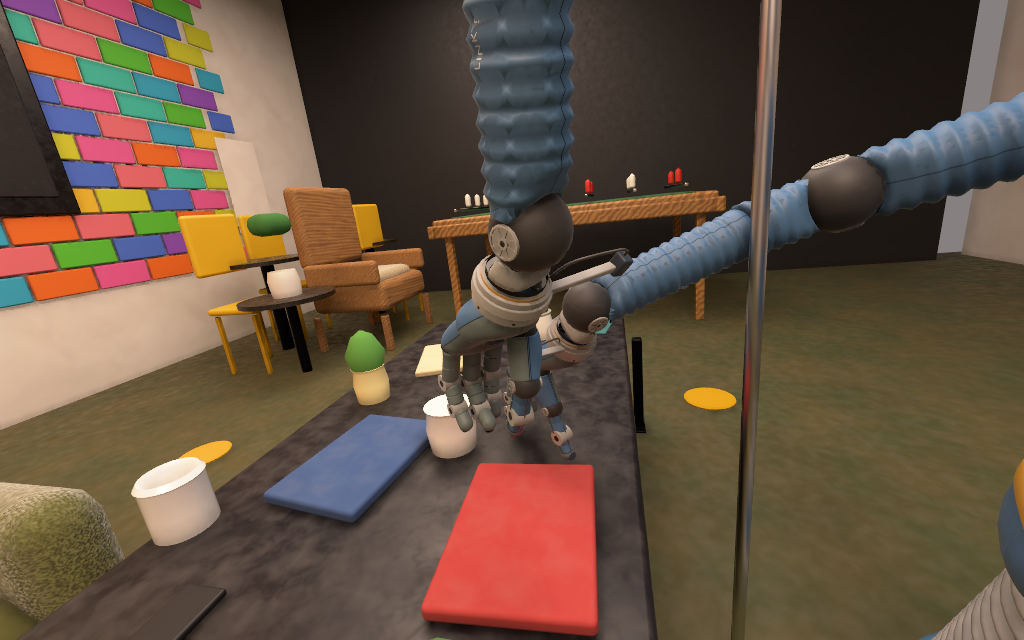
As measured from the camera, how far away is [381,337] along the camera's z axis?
11.572 feet

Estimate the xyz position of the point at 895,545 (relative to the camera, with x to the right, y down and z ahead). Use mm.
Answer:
(1008, 593, 1070)

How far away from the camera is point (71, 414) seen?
2588 millimetres

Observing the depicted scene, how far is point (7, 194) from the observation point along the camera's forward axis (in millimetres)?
2493

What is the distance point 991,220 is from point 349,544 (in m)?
5.874

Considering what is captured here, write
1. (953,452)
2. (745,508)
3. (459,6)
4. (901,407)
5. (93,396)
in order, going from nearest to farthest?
(745,508) < (953,452) < (901,407) < (93,396) < (459,6)

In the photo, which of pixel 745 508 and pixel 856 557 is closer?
pixel 745 508

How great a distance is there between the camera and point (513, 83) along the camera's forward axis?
29.6 cm

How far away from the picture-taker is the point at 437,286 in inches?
210.81

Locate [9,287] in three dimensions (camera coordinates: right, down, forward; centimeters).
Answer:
(-310.5, -20.1, 251.6)

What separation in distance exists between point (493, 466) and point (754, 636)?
2.349 feet

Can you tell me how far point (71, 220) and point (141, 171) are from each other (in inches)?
26.22

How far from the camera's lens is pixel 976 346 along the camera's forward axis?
2130 millimetres

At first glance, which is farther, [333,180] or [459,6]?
[333,180]

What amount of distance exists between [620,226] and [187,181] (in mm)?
4234

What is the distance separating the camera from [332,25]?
4.715 m

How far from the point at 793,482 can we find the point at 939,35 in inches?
185.94

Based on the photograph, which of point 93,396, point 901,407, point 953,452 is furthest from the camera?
point 93,396

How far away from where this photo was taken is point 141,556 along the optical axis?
0.679 m

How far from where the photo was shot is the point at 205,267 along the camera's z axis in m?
2.810

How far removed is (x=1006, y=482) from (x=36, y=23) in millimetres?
5438

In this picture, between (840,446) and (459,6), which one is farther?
(459,6)

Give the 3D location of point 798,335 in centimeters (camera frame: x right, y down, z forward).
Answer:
(178.8, 9.7, 254.1)
